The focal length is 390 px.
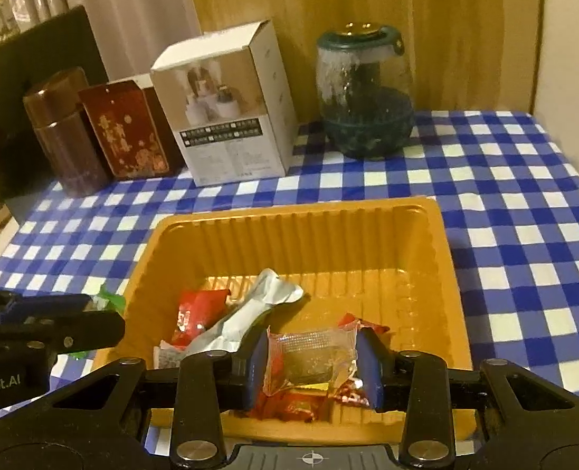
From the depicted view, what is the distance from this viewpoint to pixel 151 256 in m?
0.36

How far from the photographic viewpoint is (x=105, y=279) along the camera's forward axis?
43.6 cm

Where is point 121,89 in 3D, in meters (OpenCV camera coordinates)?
(-0.231, -0.198, 0.480)

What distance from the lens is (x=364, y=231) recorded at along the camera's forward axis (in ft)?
1.16

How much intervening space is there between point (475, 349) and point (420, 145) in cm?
31.4

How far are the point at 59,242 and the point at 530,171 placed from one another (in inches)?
25.79

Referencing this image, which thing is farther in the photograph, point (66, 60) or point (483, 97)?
point (66, 60)

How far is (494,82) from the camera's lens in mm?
520

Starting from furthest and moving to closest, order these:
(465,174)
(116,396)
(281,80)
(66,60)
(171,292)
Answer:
(66,60) → (281,80) → (465,174) → (171,292) → (116,396)

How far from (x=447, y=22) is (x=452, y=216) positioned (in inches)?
11.58

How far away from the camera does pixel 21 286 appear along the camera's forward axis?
45.3 cm

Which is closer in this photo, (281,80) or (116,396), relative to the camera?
(116,396)

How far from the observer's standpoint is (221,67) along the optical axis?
0.42 meters

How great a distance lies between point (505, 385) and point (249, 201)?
0.43 meters

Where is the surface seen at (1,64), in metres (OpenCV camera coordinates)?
(-0.640, -0.375, 0.638)

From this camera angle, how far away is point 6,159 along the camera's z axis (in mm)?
807

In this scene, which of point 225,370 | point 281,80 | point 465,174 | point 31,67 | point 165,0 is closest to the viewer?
point 225,370

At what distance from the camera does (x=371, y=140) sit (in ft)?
1.57

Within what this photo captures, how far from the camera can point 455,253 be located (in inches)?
14.39

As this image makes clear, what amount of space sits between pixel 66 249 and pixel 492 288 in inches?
20.78

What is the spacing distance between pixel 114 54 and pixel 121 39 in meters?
0.07

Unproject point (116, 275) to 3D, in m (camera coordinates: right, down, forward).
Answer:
(-0.208, 0.047, 0.440)

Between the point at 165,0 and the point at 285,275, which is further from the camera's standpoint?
the point at 165,0
